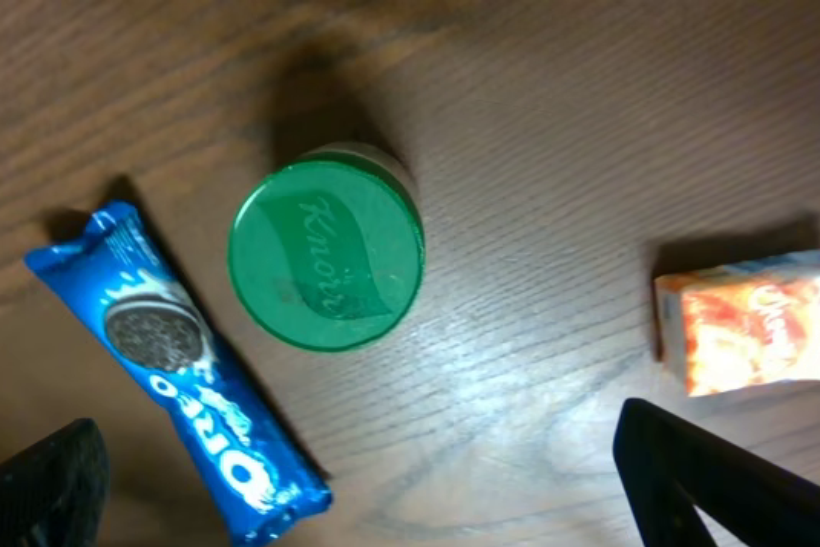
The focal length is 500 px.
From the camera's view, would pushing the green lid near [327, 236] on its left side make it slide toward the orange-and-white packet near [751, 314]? Yes.
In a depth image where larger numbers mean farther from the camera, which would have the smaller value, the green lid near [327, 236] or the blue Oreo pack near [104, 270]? The green lid.
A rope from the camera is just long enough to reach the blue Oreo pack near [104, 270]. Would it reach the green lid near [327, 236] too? Yes.
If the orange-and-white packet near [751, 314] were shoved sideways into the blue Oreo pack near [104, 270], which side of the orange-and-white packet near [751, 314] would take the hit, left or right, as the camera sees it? Left.
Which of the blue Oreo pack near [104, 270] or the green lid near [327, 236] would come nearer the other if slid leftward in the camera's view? The green lid.
